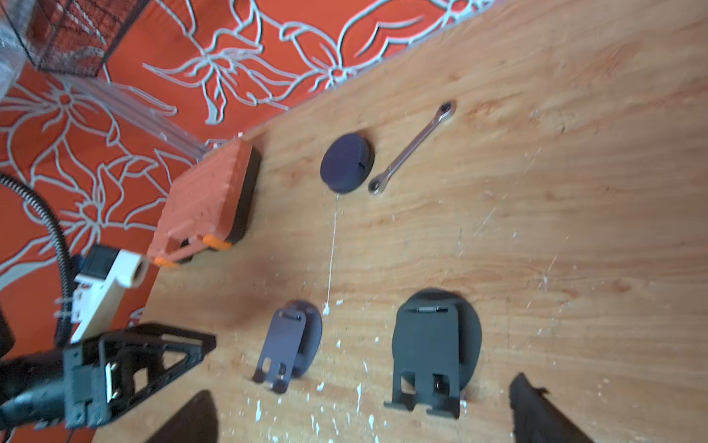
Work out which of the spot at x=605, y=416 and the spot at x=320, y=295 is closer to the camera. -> The spot at x=605, y=416.
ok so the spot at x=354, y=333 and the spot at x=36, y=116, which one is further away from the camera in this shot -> The spot at x=36, y=116.
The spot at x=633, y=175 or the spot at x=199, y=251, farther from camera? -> The spot at x=199, y=251.
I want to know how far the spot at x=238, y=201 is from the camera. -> 58.5cm.
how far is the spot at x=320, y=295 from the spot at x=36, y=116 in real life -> 72.1cm.
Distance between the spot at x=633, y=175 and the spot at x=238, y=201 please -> 54.0cm.
